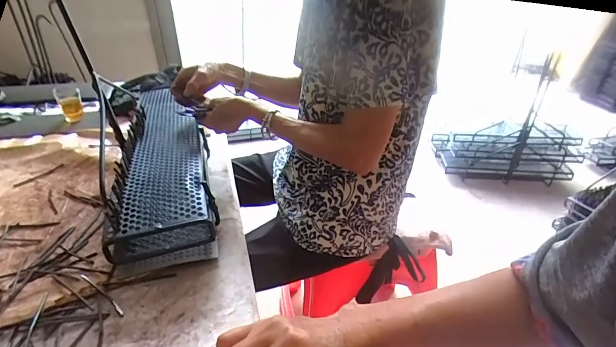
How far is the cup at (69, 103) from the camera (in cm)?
98.2
